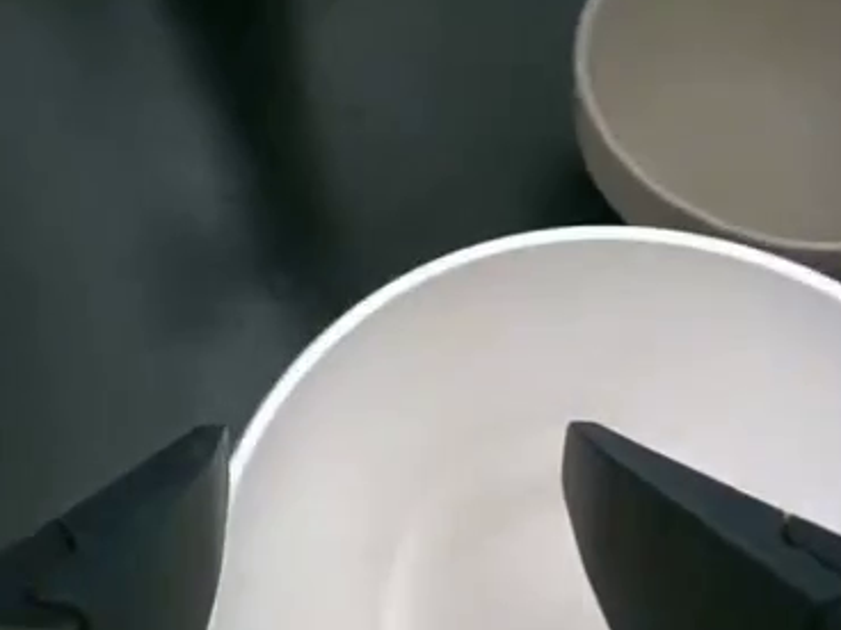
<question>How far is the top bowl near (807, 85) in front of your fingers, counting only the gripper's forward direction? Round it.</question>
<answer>24 cm</answer>
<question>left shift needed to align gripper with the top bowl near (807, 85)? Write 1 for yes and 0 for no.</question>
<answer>0</answer>
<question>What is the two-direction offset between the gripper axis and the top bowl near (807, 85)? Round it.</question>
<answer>right 20 cm and up 5 cm</answer>
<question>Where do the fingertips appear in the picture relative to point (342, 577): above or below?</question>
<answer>above</answer>
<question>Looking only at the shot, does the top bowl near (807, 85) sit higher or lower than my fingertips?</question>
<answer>higher</answer>
